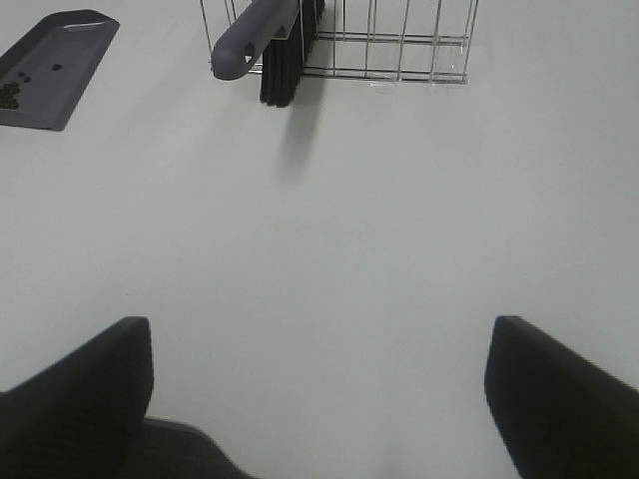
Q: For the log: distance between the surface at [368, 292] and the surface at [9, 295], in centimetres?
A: Approx. 29.4 cm.
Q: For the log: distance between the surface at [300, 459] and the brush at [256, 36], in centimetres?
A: Approx. 31.7 cm.
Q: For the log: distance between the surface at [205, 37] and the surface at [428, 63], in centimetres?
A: Approx. 28.7 cm.
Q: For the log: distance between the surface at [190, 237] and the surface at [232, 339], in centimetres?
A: Approx. 11.1 cm.
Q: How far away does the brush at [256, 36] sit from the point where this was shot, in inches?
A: Approx. 16.0 in.
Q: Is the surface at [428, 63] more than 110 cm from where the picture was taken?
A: Nope.
